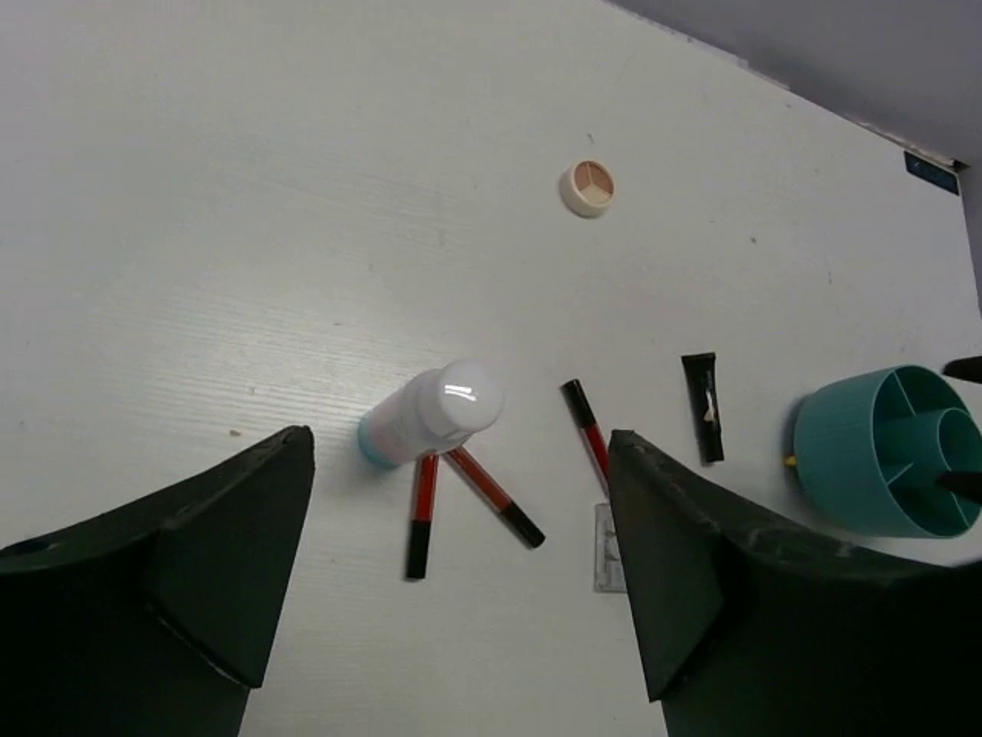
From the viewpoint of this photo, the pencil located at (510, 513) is 438mm away.
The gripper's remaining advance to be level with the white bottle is 89mm.
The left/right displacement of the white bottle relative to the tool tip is 8mm left.
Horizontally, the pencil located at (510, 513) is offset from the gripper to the right.
